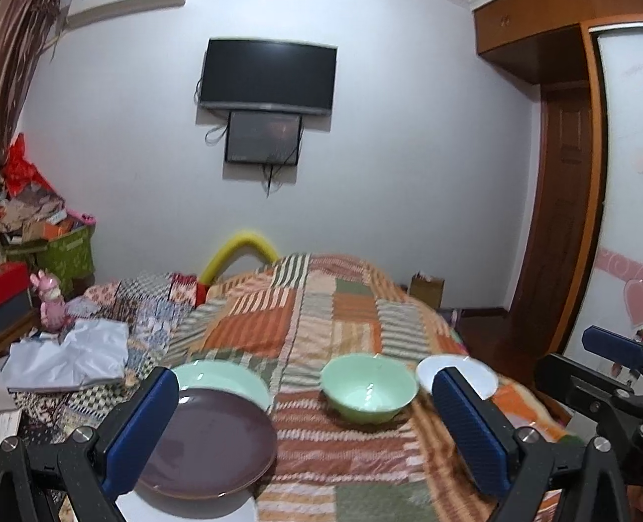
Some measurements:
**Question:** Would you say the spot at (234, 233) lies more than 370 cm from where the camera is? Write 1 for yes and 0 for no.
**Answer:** 0

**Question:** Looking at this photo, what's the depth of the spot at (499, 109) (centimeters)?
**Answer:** Roughly 181.9 cm.

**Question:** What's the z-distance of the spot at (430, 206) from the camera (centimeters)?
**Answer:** Around 190.2 cm.

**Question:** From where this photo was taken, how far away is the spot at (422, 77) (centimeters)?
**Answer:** Estimated at 165.3 cm.

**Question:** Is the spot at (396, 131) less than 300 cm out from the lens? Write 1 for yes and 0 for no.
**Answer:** 1

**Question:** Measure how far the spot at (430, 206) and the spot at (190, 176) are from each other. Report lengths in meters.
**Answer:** Best guess: 1.480 m.

